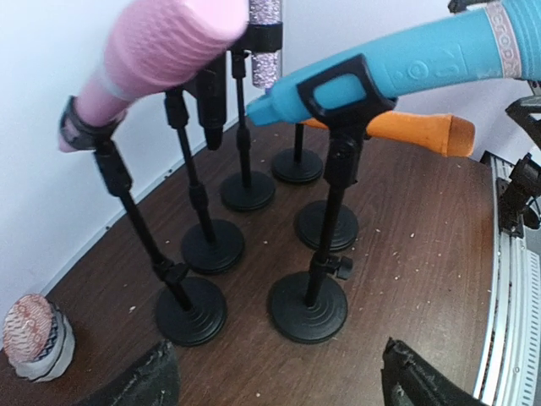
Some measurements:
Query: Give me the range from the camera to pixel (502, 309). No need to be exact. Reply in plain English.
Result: From the viewpoint of this photo, pixel (502, 309) is 374 millimeters away.
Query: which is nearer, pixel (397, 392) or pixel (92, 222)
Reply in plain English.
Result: Comparing pixel (397, 392) with pixel (92, 222), the nearer to the camera is pixel (397, 392).
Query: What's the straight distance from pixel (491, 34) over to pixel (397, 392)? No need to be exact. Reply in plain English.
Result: The actual distance between pixel (491, 34) and pixel (397, 392) is close to 143 millimeters.
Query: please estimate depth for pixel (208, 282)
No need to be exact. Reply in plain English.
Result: The distance between the lens and pixel (208, 282) is 420 millimeters.
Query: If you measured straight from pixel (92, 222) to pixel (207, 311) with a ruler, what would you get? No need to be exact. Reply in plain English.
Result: Pixel (92, 222) and pixel (207, 311) are 329 millimeters apart.
